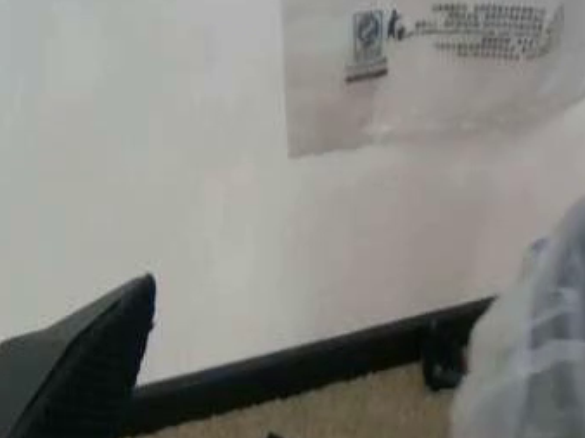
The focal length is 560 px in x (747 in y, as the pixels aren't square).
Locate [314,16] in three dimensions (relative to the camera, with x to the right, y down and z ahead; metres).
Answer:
(0.018, -0.114, 0.439)

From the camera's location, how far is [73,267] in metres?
0.490

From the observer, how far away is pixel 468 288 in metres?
0.617

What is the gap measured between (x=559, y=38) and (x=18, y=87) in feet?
1.420

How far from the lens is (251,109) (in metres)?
0.463

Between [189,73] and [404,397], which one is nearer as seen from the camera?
[189,73]

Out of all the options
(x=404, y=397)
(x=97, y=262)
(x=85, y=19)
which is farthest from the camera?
(x=404, y=397)

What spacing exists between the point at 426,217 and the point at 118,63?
30.0 centimetres

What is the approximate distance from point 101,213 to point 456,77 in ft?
1.014

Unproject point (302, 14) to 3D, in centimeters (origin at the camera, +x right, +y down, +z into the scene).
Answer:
(0.9, -11.4, 43.7)

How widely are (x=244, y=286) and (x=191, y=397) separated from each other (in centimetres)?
11.4

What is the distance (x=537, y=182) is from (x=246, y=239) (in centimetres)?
30.1

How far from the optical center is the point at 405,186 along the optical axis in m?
0.533

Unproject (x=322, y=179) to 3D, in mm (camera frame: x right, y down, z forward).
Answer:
(29, -26, 508)

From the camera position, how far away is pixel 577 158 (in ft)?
1.855

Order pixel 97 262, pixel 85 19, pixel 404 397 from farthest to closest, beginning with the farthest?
pixel 404 397
pixel 97 262
pixel 85 19

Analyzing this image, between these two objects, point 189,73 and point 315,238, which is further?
point 315,238

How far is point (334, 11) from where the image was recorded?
44.0 cm

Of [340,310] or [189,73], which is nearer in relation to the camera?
[189,73]

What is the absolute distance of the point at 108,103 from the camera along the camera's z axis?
0.434 metres

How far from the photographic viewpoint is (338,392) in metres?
0.616

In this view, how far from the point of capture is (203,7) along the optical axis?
419mm

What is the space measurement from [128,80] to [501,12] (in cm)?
29.6
